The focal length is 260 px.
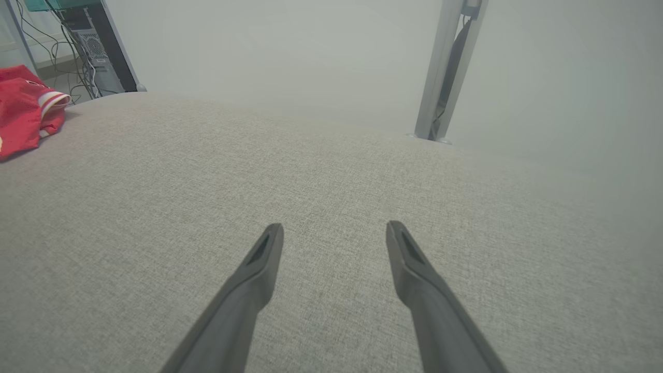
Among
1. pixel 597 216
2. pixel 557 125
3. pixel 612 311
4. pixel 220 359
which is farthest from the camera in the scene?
pixel 557 125

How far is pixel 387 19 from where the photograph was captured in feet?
1.572

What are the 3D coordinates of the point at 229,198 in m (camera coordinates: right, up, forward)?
(-0.083, 0.006, 0.209)

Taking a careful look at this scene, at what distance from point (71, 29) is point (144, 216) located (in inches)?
70.83

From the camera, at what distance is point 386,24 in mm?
483

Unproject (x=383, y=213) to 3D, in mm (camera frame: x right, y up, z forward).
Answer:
(40, -5, 196)

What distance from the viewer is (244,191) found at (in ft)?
0.705

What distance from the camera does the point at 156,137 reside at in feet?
0.972

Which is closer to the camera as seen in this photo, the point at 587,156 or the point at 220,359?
the point at 220,359

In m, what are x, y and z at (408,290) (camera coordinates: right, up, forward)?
(0.024, -0.026, 0.079)

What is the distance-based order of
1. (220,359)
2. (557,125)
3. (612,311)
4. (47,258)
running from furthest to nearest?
(557,125) → (47,258) → (612,311) → (220,359)

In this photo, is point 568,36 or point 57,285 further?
point 568,36

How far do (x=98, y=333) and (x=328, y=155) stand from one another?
21.7 centimetres

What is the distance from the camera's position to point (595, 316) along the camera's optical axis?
137 millimetres

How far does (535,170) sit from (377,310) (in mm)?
245

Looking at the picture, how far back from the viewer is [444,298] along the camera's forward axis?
0.224 ft

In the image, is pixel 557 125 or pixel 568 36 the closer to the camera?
pixel 568 36

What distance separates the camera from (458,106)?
52.4cm

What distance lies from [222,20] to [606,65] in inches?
30.61

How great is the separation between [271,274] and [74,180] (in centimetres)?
26.9

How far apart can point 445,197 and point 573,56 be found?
0.424 m

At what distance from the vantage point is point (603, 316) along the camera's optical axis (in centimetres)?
13.7

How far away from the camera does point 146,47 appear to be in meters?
0.772
